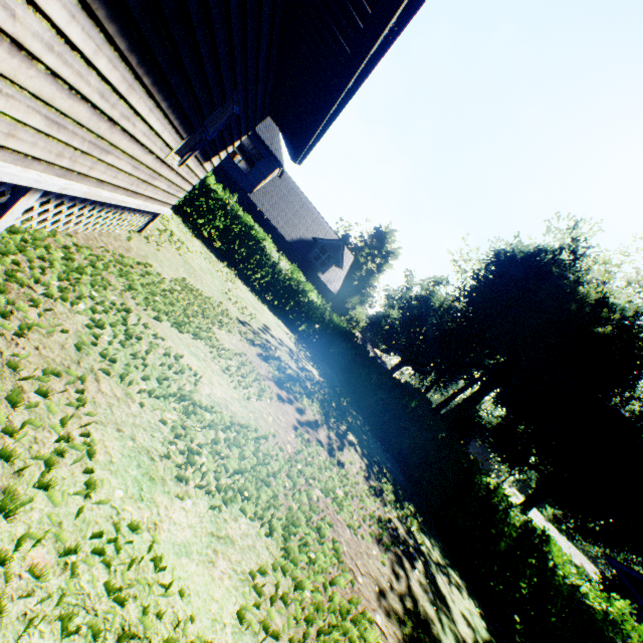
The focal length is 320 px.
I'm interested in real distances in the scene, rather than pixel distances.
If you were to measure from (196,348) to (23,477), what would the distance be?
351cm

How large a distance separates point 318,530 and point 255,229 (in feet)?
46.9

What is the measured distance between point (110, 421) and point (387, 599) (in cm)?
427

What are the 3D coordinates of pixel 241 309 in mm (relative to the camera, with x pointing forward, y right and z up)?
(10453, -2597, 376)

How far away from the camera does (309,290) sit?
17.4 metres

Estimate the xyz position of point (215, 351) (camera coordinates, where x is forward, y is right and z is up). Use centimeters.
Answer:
(603, -199, -56)

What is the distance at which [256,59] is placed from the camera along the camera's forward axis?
478 centimetres

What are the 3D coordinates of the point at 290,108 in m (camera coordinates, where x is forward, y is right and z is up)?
(6.51, -0.62, 4.32)

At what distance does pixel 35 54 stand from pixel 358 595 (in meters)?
5.85

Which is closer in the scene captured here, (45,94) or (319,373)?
(45,94)

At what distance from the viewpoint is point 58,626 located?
1.61 metres

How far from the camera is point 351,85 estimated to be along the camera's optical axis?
4145 millimetres

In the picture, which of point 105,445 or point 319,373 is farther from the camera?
point 319,373

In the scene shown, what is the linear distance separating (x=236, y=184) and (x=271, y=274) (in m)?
11.4

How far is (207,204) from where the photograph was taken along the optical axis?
15484mm

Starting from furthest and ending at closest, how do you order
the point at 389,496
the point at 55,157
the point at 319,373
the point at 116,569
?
the point at 319,373 > the point at 389,496 > the point at 55,157 > the point at 116,569

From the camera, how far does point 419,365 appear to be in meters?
71.0

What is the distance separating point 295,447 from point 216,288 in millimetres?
6476

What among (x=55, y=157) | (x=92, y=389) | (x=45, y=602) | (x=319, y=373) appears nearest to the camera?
(x=45, y=602)

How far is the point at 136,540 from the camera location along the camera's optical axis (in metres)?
2.26

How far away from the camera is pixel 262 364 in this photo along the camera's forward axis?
26.6 ft

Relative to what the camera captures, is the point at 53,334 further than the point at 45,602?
Yes

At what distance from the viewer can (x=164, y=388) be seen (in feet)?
12.2
